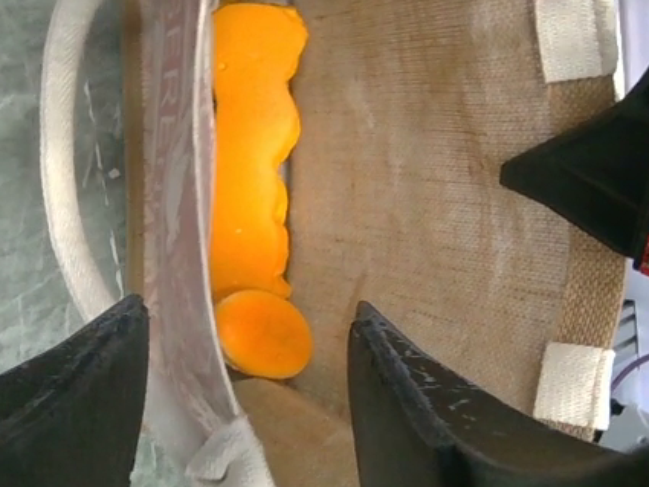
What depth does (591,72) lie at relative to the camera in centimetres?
29.7

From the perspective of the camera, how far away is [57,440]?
0.277ft

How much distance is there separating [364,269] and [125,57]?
0.211m

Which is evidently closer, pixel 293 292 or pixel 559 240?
pixel 559 240

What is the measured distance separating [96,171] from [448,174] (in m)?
0.225

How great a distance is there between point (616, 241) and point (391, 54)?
0.169m

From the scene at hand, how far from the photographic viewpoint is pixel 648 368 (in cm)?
87.5

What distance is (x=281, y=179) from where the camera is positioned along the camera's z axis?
0.461 meters

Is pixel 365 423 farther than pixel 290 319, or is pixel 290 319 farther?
pixel 290 319

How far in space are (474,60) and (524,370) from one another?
6.33 inches

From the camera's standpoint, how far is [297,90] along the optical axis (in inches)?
17.82

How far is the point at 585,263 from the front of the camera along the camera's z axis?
0.323 metres

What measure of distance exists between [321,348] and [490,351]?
0.407 feet

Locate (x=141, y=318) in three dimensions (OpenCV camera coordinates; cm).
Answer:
(-3.8, 1.5, 13.4)

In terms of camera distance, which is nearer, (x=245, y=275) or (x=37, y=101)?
(x=37, y=101)

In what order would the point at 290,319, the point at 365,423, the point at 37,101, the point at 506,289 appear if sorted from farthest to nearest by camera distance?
the point at 290,319 > the point at 37,101 > the point at 506,289 > the point at 365,423

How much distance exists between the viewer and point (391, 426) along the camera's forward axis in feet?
0.311

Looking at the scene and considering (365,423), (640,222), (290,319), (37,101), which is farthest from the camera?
(290,319)

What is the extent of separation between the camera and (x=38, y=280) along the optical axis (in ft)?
1.329

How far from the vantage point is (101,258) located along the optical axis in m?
0.430

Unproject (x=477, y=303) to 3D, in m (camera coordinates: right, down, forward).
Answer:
(0.083, 0.032, 0.368)

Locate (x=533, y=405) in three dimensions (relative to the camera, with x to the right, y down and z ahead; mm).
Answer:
(103, 80, 335)

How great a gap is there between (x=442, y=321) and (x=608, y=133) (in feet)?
0.474
